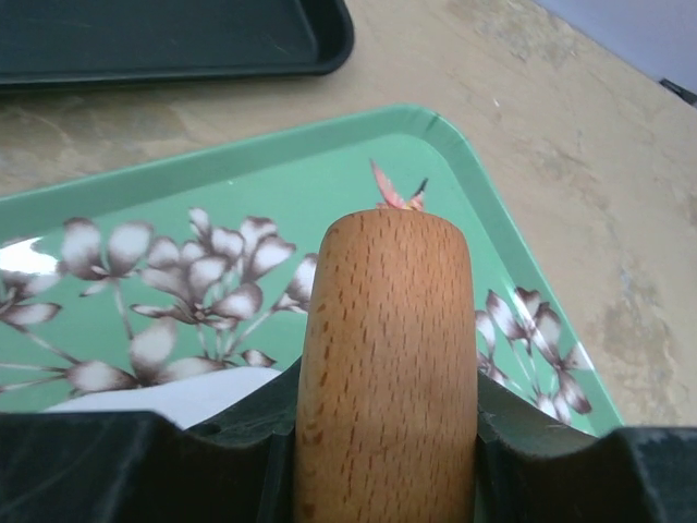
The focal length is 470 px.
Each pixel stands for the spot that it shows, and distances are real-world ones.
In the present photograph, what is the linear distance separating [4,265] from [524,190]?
0.992 ft

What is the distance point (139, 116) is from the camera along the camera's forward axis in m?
0.24

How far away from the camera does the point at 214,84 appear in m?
0.26

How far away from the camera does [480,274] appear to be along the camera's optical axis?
29.1 centimetres

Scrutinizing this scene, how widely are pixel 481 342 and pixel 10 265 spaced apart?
23.1cm

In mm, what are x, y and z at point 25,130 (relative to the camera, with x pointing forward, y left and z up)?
(220, 141, 57)

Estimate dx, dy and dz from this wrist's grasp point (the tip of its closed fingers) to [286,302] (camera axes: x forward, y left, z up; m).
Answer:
(0.089, 0.042, 0.008)

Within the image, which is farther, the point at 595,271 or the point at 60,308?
the point at 595,271

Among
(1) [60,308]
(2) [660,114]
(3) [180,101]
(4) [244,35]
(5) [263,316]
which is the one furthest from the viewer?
(2) [660,114]

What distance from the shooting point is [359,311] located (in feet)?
0.30

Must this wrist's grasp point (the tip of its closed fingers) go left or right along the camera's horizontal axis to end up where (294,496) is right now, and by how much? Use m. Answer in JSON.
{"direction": "left", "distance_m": 0.020}

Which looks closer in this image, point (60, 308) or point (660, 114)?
point (60, 308)

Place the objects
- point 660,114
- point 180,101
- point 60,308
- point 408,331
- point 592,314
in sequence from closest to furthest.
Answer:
point 408,331 → point 60,308 → point 180,101 → point 592,314 → point 660,114

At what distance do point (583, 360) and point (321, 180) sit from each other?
0.20 metres

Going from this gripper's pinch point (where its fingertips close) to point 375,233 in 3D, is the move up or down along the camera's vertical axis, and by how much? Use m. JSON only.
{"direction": "up", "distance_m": 0.034}

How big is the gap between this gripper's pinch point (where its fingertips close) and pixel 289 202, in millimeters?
131

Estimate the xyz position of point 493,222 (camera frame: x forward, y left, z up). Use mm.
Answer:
(299, -94, 25)

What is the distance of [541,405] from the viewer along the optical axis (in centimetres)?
27.6

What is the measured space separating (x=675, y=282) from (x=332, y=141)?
1.040 feet

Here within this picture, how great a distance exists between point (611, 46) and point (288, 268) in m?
0.44

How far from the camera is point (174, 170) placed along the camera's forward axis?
23.0 cm

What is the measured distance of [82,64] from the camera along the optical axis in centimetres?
23.6

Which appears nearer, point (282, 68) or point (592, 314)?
point (282, 68)

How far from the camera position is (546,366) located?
0.29m

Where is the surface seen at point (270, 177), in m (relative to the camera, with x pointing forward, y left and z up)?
(0.256, 0.041, 0.045)

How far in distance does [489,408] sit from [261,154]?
0.20 metres

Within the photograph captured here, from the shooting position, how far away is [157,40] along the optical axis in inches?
10.11
